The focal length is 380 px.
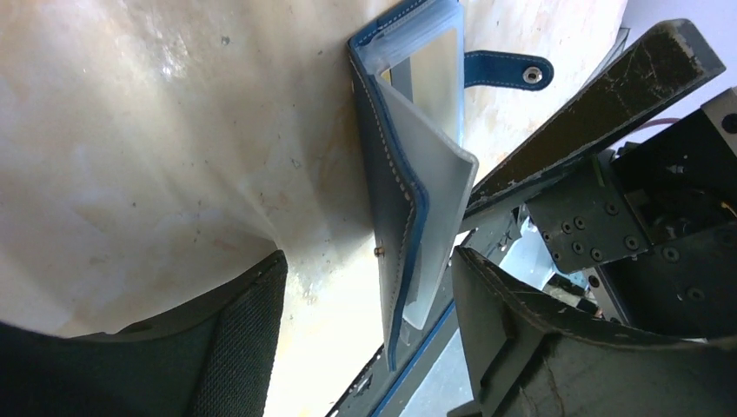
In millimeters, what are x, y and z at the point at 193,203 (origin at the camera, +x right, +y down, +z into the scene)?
(-55, -1, 114)

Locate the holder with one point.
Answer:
(383,174)

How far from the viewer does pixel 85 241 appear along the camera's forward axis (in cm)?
9.4

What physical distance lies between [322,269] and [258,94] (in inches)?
3.57

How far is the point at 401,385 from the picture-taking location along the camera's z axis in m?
0.321

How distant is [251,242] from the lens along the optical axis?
13.8cm

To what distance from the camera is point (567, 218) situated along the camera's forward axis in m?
0.168

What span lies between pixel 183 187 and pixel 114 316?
4.2 cm

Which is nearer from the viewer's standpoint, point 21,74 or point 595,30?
point 21,74

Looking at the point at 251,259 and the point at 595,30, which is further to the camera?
the point at 595,30

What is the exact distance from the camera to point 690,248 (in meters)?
0.129

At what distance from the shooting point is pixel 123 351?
4.9cm

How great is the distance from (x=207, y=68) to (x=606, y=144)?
0.129 meters

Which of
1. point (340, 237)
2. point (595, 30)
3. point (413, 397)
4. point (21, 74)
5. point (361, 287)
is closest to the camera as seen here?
point (21, 74)

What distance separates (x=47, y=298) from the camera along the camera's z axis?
0.301 feet

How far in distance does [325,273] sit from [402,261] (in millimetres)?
80

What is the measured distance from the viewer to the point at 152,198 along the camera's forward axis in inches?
4.07

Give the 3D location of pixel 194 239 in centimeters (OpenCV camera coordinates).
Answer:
(-5.7, 1.0, 11.8)
